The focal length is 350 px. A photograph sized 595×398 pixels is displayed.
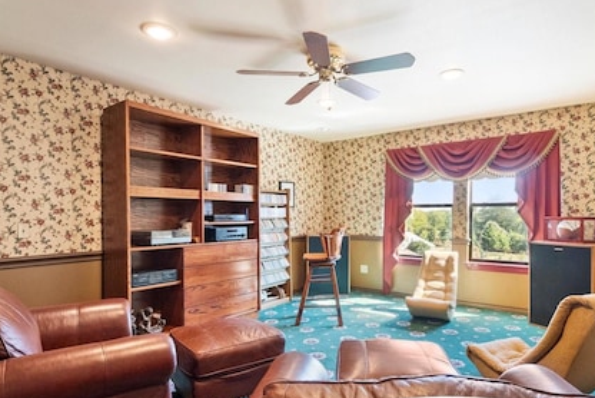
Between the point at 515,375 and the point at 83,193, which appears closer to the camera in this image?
the point at 515,375

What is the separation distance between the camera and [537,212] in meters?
3.90

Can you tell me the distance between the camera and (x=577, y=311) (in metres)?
1.65

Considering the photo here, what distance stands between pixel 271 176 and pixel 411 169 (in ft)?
6.45

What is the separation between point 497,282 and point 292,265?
2757 millimetres

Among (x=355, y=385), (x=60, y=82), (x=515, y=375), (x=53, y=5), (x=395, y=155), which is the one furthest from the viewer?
(x=395, y=155)

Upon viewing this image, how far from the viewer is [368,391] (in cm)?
77

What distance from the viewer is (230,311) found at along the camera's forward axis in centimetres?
373

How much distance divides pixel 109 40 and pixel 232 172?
2015 millimetres

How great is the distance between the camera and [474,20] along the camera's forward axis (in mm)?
2200

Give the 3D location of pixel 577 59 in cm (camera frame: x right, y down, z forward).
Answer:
(219, -108, 269)

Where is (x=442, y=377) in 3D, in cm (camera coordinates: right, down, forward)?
(36, 44, 81)

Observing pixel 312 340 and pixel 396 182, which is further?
pixel 396 182

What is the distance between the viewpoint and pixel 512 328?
11.5ft

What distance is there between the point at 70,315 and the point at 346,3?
242 cm

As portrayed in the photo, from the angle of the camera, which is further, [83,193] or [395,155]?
[395,155]

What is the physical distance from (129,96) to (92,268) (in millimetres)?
1663

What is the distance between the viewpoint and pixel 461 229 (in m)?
4.52

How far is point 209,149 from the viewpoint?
423 centimetres

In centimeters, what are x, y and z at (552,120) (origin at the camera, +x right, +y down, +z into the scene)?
(293, -88, 391)

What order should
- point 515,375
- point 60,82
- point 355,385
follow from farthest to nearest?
point 60,82 → point 515,375 → point 355,385

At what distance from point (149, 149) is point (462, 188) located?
148 inches

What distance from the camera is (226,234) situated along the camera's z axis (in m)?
3.82
